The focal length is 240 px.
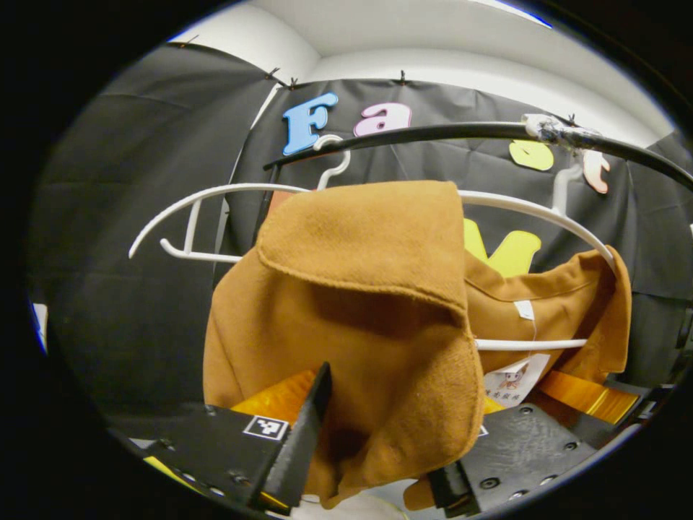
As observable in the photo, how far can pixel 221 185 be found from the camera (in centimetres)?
75.5

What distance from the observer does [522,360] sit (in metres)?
0.104

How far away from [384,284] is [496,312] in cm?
9.6

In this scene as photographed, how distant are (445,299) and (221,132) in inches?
39.48

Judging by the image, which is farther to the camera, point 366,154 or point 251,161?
point 251,161

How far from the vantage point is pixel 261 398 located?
8.6cm

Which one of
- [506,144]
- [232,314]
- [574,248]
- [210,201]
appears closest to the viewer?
[232,314]

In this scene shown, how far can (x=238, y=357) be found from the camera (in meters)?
0.104

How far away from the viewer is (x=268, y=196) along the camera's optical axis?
1.165 ft

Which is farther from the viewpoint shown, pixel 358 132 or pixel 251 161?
pixel 251 161

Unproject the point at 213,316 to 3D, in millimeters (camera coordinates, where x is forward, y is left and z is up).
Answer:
(112, 76, -35)

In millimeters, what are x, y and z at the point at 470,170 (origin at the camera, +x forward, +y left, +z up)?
(563, -349, 300)

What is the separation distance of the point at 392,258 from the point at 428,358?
0.132 ft

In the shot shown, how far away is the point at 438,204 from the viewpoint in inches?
3.00

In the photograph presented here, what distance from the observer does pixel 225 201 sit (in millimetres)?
805

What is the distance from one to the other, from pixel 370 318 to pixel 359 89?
1.002m

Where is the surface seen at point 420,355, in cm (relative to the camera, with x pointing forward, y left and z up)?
(7.1, -2.4, -3.7)

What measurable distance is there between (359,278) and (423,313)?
29 mm

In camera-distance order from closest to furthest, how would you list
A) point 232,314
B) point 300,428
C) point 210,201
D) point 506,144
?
point 300,428
point 232,314
point 506,144
point 210,201

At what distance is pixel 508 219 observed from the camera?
524mm

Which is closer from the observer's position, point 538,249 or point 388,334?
point 388,334

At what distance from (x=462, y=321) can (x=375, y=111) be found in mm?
854

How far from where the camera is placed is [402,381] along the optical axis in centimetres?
7.6
